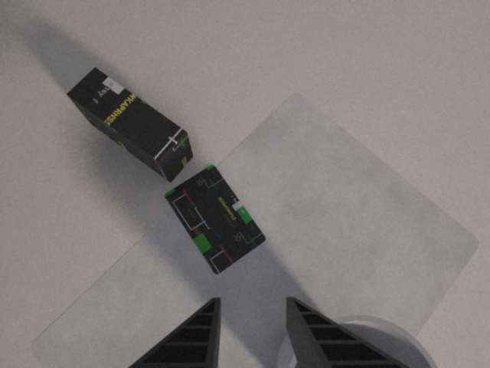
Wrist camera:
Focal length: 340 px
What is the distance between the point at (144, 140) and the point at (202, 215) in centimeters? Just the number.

8.3

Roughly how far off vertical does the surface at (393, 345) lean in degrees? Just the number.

7

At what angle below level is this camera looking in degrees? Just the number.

72

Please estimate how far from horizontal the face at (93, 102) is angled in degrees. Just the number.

0

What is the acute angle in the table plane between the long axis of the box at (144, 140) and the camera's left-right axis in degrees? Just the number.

36

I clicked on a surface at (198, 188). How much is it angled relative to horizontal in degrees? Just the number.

0

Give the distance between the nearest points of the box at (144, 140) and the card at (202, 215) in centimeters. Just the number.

0.6

